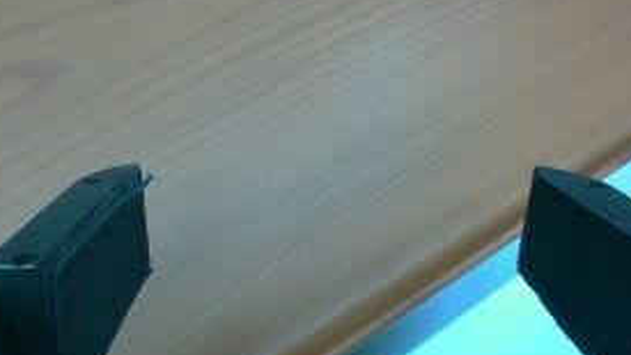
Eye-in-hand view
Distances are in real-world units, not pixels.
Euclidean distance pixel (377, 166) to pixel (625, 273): 8 cm.
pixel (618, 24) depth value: 19 cm.
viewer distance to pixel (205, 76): 16 cm.
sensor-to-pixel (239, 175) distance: 15 cm.
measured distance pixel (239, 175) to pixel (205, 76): 4 cm.
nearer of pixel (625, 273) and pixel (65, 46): Pixel (625, 273).
